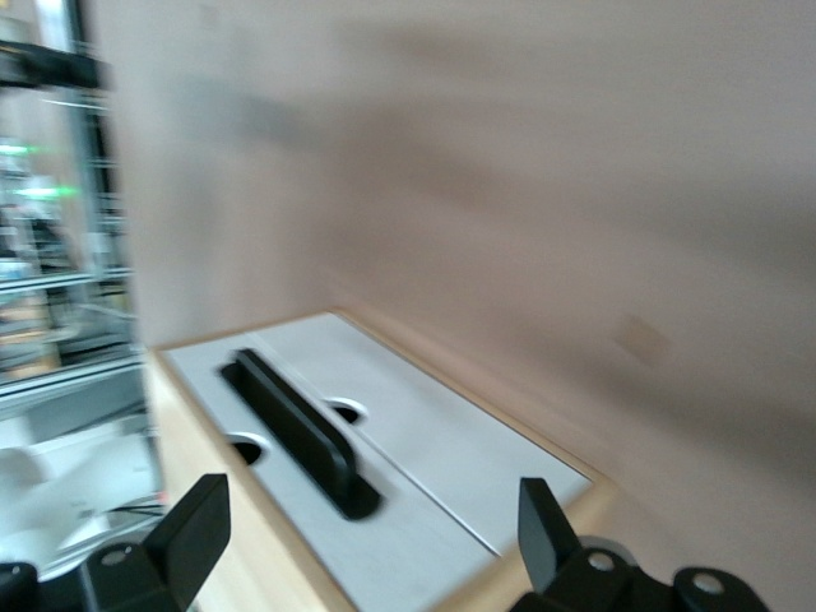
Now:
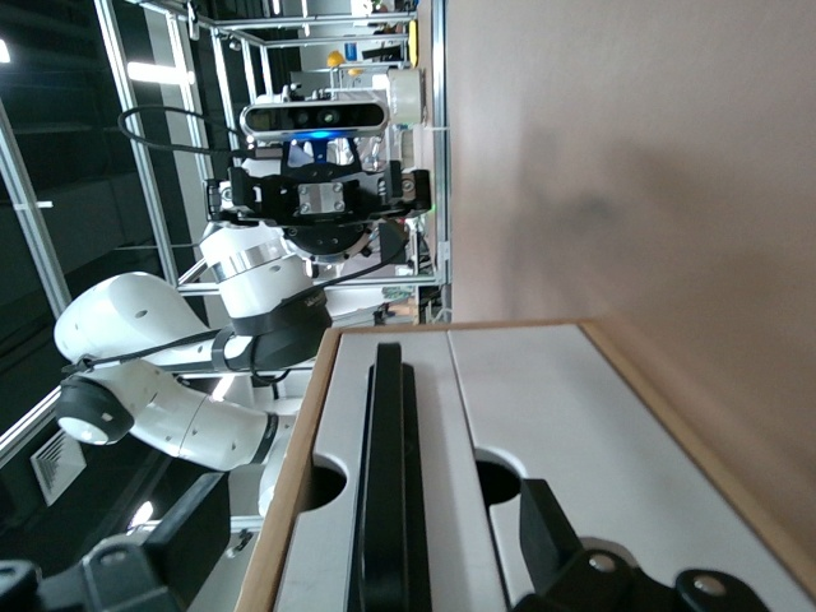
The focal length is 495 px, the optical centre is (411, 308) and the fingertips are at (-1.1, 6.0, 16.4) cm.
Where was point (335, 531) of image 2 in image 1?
[283, 467]
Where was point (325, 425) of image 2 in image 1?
[219, 414]
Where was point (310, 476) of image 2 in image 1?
[234, 448]
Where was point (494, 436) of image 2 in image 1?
[331, 391]
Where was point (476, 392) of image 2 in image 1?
[303, 368]
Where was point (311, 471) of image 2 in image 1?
[232, 445]
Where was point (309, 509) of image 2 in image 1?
[251, 464]
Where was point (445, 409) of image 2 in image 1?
[295, 383]
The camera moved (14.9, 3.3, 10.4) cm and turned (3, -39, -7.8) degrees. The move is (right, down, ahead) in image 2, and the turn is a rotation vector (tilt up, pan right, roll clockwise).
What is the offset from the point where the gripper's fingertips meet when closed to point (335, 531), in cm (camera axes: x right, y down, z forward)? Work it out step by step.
In image 1: (283, 467)
Lens distortion: small
With the camera's turn undone = (283, 467) rotated by (-3, 39, 7.8) degrees = (611, 510)
Parallax in x = 611 - 335 = 276 px
Pixels from centre = 611 - 411 = 200 px
Depth = (focal length × move right - pixels from centre × move ahead) / parallax = (495 × 14.9 - 200 × 10.4) / 276 = (7375.5 - 2080) / 276 = 5295.5 / 276 = 19.2 cm
Right of the camera = (x - centre x) × depth / focal length = (335 - 411) × 19.2 / 495 = -2.9 cm
Down from the camera = (y - centre y) × depth / focal length = (531 - 308) × 19.2 / 495 = 8.6 cm
From the fingertips = (right, down, depth) - fingertips = (-2.9, 8.6, 19.2) - (-1.1, 6.0, 16.4) = (-1.8, 2.6, 2.8) cm
Between the fingers? no
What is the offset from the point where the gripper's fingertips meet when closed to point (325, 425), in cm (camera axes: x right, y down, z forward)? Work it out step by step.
In image 1: (219, 414)
Lens distortion: small
With the camera's turn undone = (219, 414) rotated by (-3, 39, 7.8) degrees = (554, 435)
Parallax in x = 554 - 325 = 229 px
Pixels from centre = 554 - 411 = 143 px
Depth = (focal length × move right - pixels from centre × move ahead) / parallax = (495 × 14.9 - 143 × 10.4) / 229 = (7375.5 - 1487.2) / 229 = 5888.3 / 229 = 25.7 cm
Right of the camera = (x - centre x) × depth / focal length = (325 - 411) × 25.7 / 495 = -4.5 cm
Down from the camera = (y - centre y) × depth / focal length = (425 - 308) × 25.7 / 495 = 6.1 cm
From the fingertips = (right, down, depth) - fingertips = (-4.5, 6.1, 25.7) - (-1.1, 6.0, 16.4) = (-3.4, 0.1, 9.3) cm
Between the fingers? no
